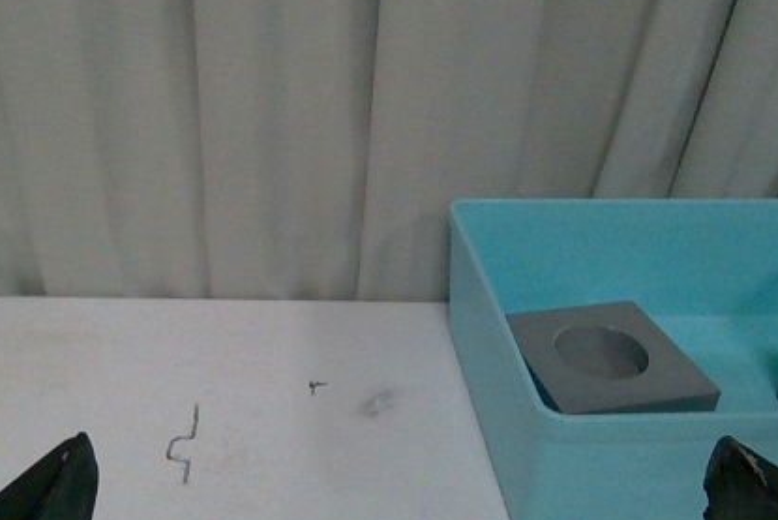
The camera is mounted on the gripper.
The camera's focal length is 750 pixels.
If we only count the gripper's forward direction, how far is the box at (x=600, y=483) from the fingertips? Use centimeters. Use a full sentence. Moving straight along its axis, the tool tip reaches the level of the box at (x=600, y=483) after 19.1 centimeters.
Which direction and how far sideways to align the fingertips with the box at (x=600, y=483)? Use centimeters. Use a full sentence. To be in line with the box at (x=600, y=483), the fingertips should slide 13.0 centimeters right.
